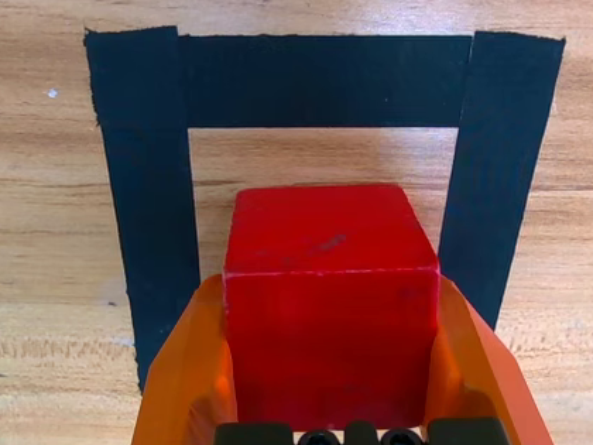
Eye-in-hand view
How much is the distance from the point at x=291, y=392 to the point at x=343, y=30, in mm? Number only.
78

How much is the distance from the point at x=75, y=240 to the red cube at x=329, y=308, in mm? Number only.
72

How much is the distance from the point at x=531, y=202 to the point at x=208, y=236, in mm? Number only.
81

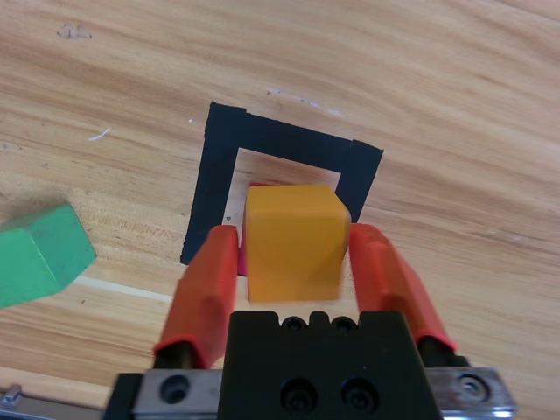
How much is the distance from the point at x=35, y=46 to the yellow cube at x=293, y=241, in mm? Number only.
175

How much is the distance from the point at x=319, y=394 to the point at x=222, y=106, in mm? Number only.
163

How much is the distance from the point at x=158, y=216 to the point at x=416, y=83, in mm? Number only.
169

